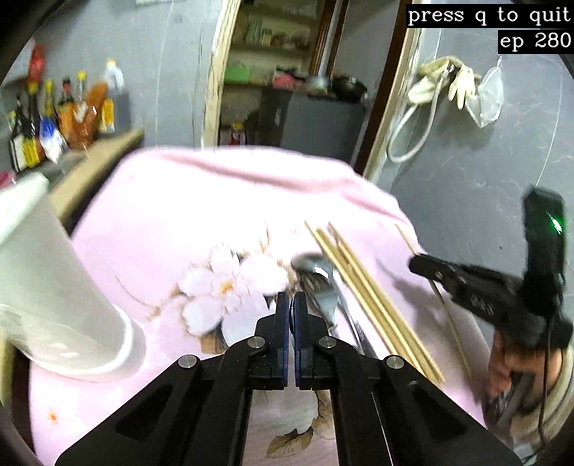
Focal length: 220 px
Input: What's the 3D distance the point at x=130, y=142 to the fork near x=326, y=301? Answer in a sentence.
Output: A string stretched from the point at x=130, y=142 to the fork near x=326, y=301 would measure 24.6 in.
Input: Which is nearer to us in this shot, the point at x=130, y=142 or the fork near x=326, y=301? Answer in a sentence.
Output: Measured from the camera, the closer of the point at x=130, y=142 and the fork near x=326, y=301 is the fork near x=326, y=301.
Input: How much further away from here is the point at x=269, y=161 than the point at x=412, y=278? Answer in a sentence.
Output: From the viewpoint, the point at x=269, y=161 is farther than the point at x=412, y=278 by approximately 4.9 in.
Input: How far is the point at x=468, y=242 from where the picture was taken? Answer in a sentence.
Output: As far as I can tell, the point at x=468, y=242 is 23.3 in from the camera.
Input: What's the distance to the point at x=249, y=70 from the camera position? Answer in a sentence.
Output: The distance from the camera to the point at x=249, y=70 comes out to 52.6 in.
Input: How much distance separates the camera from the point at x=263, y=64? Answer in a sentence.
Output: Relative to the camera, the point at x=263, y=64 sits at a depth of 56.5 in.
